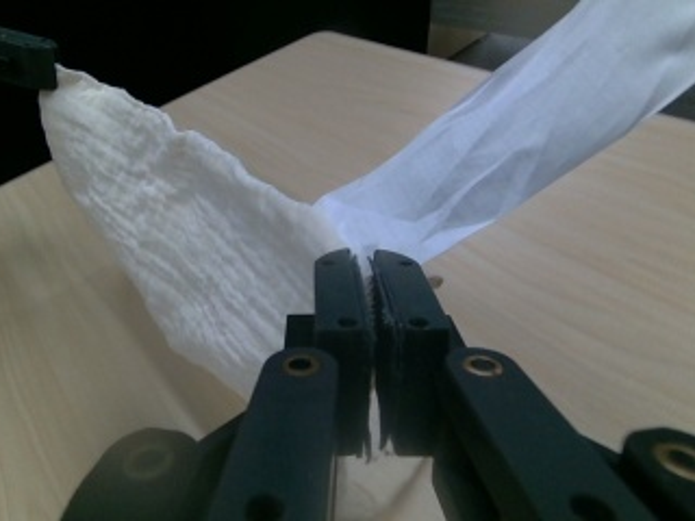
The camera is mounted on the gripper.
Q: Does point (224, 133) lie beyond 1000 millimeters of the camera? Return a boolean.
A: False
Q: If you measured straight from the thin plain strip at (559, 120) to point (348, 85) with a ruler, what would you get in millimetres?
A: 406
Q: Who is nearer to the camera, the thin plain strip at (559, 120) or point (561, 365)?
A: thin plain strip at (559, 120)
